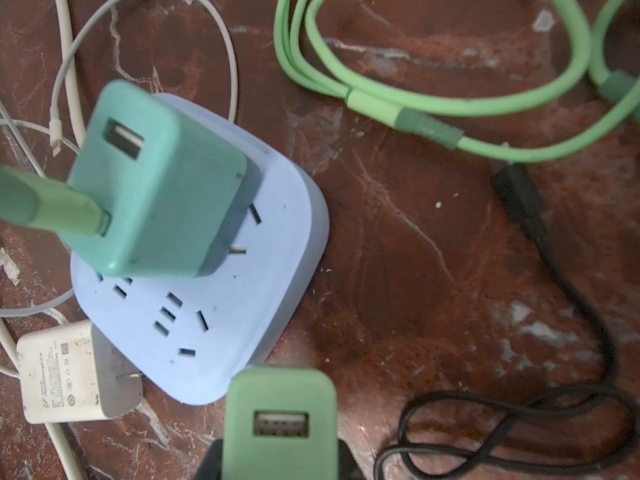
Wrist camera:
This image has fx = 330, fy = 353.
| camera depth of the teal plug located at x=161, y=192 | 72 mm |
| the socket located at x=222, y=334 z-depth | 114 mm |
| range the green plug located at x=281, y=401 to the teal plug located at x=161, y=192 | 52 mm |
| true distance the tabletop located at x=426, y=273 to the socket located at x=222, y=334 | 77 mm |
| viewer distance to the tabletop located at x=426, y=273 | 129 mm |
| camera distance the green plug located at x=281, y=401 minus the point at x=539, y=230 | -42 mm |
